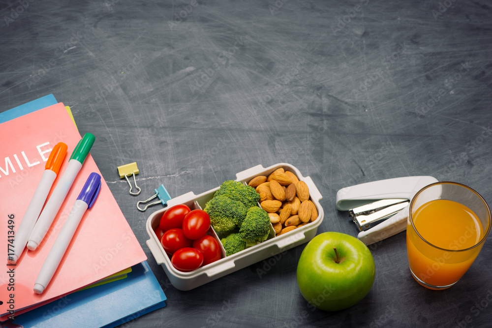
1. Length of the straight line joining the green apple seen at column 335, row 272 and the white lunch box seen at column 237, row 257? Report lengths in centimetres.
Close to 9.4 cm.
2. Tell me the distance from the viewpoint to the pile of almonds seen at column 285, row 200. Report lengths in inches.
I'd say 25.8 in.
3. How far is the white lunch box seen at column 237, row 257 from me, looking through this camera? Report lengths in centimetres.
Somewhere near 62.3 cm.
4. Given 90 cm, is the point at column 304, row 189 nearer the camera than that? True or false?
True.
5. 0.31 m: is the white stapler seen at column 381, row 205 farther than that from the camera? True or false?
True.
